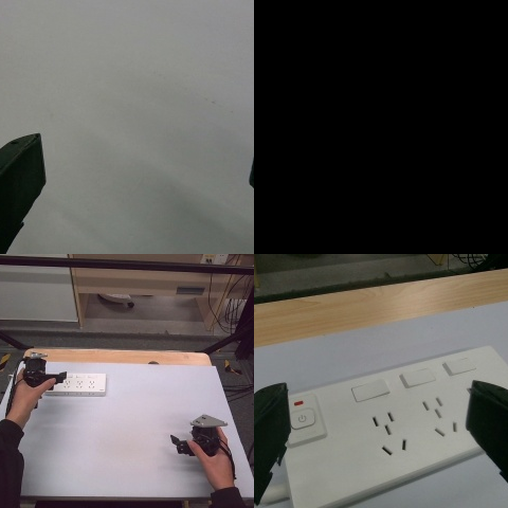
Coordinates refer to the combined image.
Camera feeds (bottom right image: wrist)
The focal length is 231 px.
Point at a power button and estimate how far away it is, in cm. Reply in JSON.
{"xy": [303, 418], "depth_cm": 17.1}
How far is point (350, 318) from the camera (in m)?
0.31
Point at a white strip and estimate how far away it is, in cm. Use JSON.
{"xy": [405, 424], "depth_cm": 17.7}
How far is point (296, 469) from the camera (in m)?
0.15
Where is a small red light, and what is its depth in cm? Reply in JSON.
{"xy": [300, 402], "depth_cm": 17.8}
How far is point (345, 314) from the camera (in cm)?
31.1
